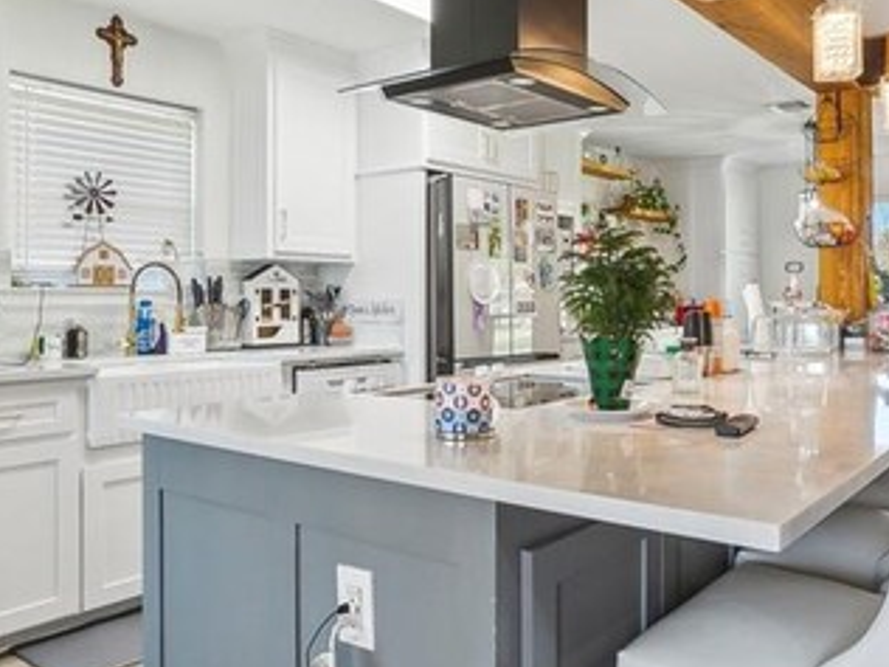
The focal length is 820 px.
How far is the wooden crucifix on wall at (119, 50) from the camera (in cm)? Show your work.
Edges: (102, 23), (123, 86)
Actual size ≈ 28.8 cm
Size in the image = sqrt((123 - 102)^2 + (86 - 23)^2) = 66 px
Distance = focal length * actual size / size in the image = 820 * 28.8 / 66 = 357.8 cm
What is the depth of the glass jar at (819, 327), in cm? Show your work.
Edges: (789, 331), (841, 331)
Actual size ≈ 23.8 cm
Size in the image = 841 - 789 = 52 px
Distance = focal length * actual size / size in the image = 820 * 23.8 / 52 = 375.3 cm
